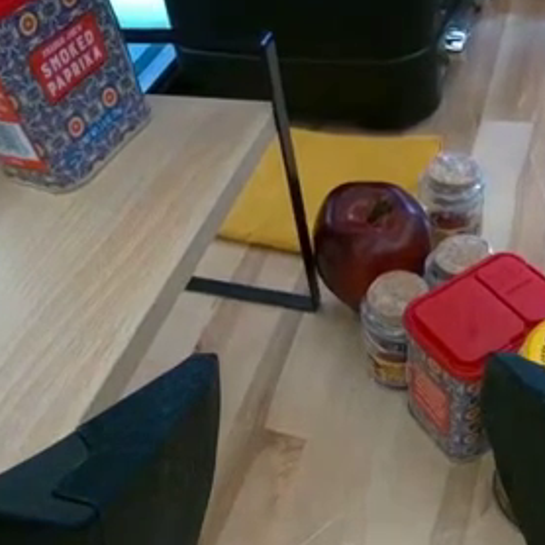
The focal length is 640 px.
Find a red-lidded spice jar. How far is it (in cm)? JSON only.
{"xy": [469, 320], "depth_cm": 27.2}
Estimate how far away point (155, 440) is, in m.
0.074
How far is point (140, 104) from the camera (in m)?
0.287
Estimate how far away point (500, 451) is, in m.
0.098
